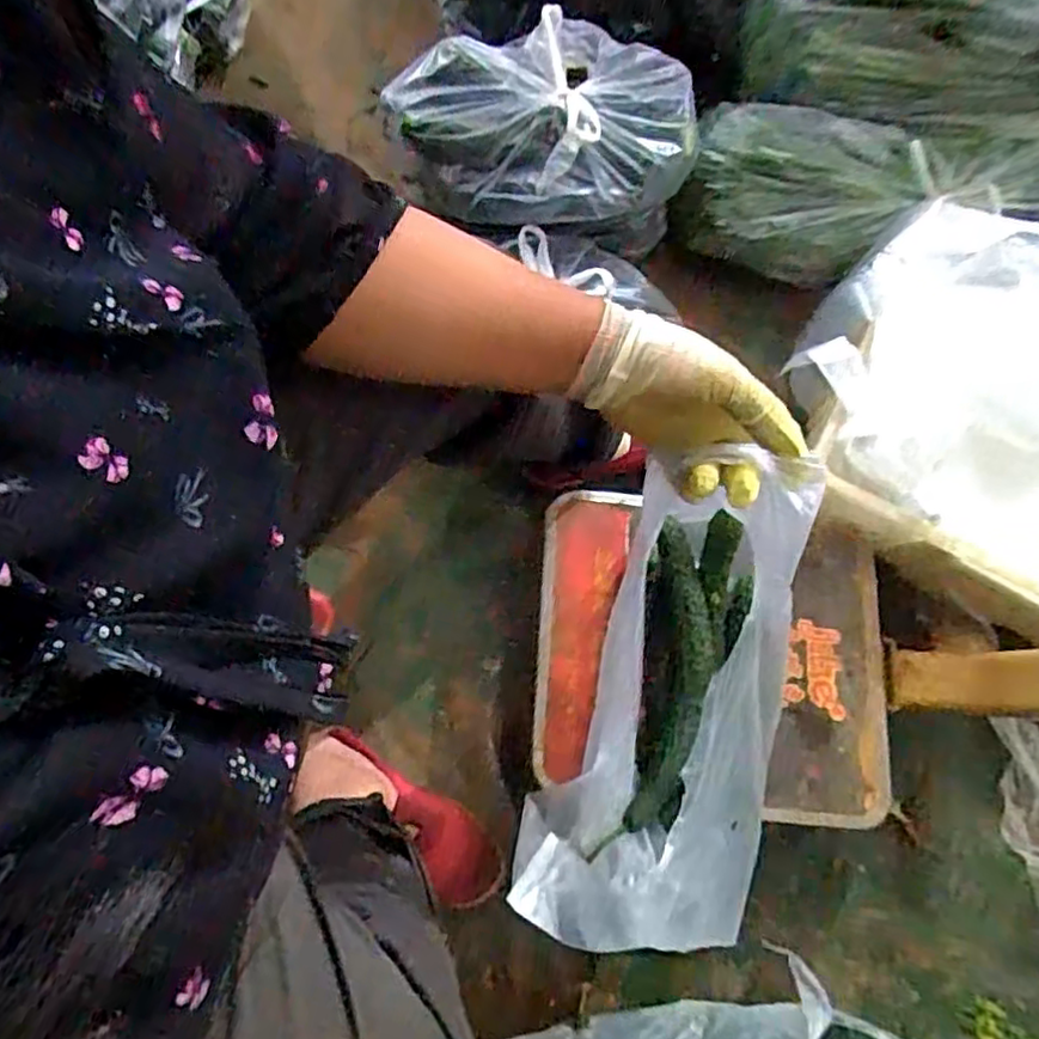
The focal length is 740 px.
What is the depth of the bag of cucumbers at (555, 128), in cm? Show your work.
Edges: (381, 108), (696, 110)
Physical span ≈ 33.3 cm
Span in pixels = √((696 − 381)² + (110 − 108)²) = 315 px
Distance from the camera = focal length × physical span ÷ span in pixels = 740 × 33.3 ÷ 315 = 78.2 cm
